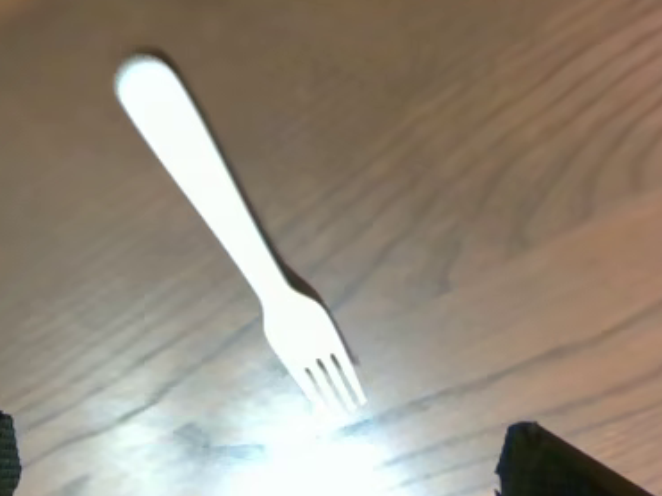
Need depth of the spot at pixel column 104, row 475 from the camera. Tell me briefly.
Looking through the camera, the spot at pixel column 104, row 475 is about 24.1 centimeters away.
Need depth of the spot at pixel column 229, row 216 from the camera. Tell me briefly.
Looking through the camera, the spot at pixel column 229, row 216 is about 21.9 centimeters away.
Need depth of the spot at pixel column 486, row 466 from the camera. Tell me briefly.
Looking through the camera, the spot at pixel column 486, row 466 is about 26.4 centimeters away.
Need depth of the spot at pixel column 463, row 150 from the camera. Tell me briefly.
Looking through the camera, the spot at pixel column 463, row 150 is about 22.8 centimeters away.
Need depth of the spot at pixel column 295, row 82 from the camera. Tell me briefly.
Looking through the camera, the spot at pixel column 295, row 82 is about 21.2 centimeters away.
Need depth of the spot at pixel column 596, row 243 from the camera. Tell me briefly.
Looking through the camera, the spot at pixel column 596, row 243 is about 24.5 centimeters away.
